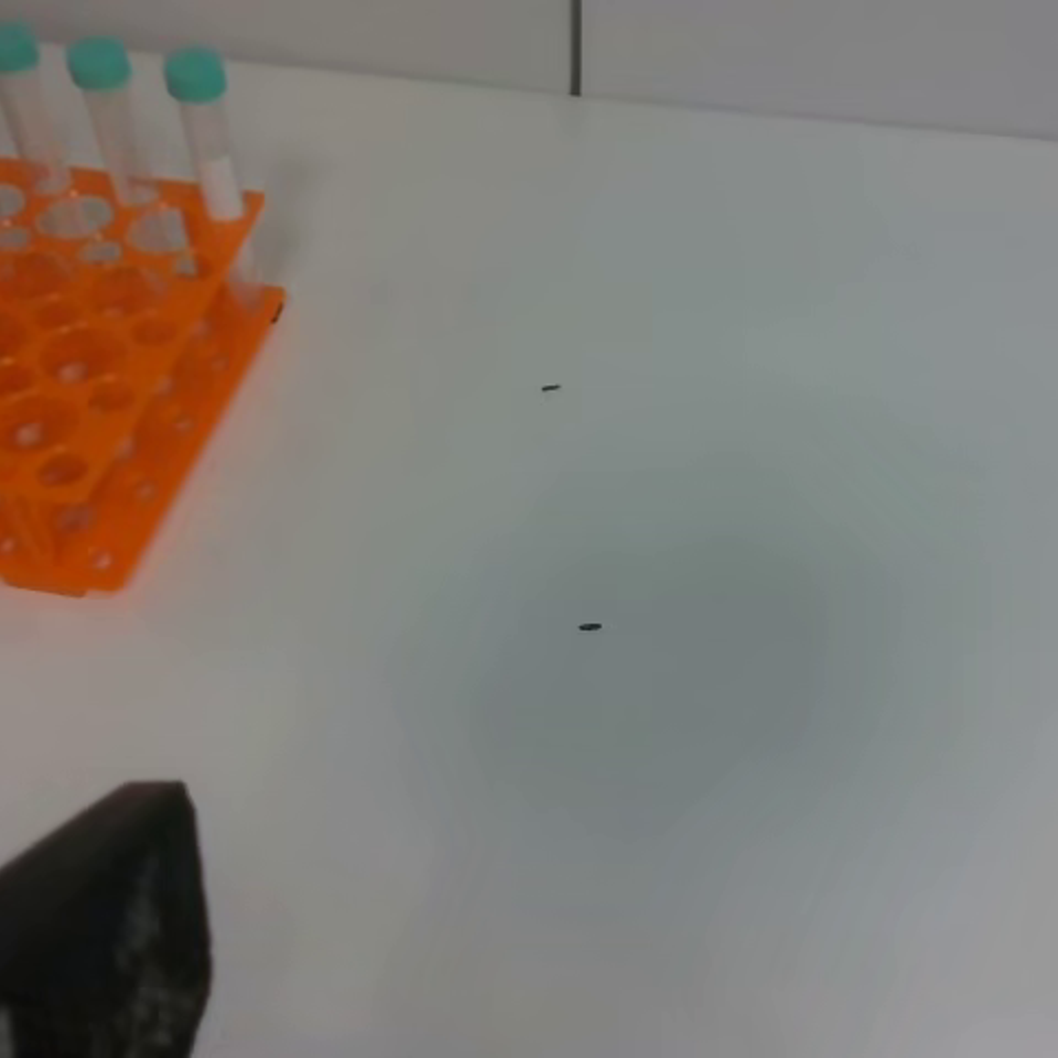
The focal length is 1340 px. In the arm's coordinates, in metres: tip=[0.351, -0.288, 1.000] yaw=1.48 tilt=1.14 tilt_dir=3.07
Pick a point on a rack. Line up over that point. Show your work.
Rack: pixel (58, 419)
Spot straight below the gripper: below the picture
Error right in the picture ≈ -0.194 m
Error up in the picture ≈ 0.269 m
Picture right, in the arm's axes = (cos(yaw), sin(yaw)) = (cos(1.48), sin(1.48)) = (0.091, 0.996)
Picture up, in the arm's axes = (-sin(yaw), cos(yaw)) = (-0.996, 0.091)
Move = error right * picture right + error up * picture up = -0.194 * (0.091, 0.996) + 0.269 * (-0.996, 0.091) = (-0.286, -0.169) m
New position = tip + move = (0.351, -0.288) + (-0.286, -0.169) = (0.065, -0.457) m
Distance to move = sqrt((-0.286)^2 + (-0.169)^2) = 0.332 m
Lined up to begin with (within 0.02 m)? 0.332 >= 0.02, so no
